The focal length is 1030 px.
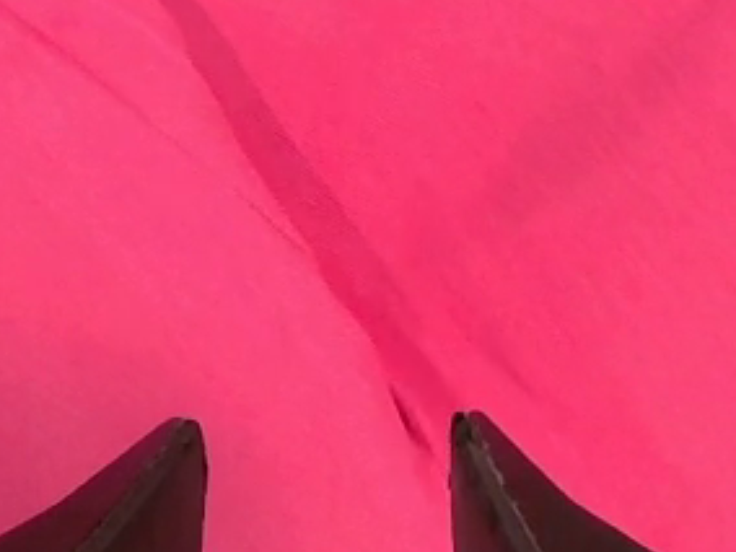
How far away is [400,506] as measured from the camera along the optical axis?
0.29 m

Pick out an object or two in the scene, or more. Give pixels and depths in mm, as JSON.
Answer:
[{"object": "trousers", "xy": [566, 66], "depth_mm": 289}]

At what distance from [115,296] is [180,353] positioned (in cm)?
2.5

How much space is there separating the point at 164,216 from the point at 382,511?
0.10m

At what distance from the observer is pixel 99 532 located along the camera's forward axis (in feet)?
0.32

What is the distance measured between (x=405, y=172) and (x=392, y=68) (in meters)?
0.03

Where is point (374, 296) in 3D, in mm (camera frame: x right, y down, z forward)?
(2, 6, 289)

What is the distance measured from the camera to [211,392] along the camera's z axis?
292 millimetres

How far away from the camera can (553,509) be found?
10.6 cm

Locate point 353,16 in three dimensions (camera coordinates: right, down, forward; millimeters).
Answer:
(-4, -73, 293)

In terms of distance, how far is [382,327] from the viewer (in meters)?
0.29

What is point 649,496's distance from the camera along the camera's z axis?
0.927 feet

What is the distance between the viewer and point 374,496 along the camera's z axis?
288 millimetres

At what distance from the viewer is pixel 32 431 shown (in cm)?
29.2

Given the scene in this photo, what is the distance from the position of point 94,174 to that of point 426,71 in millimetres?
100
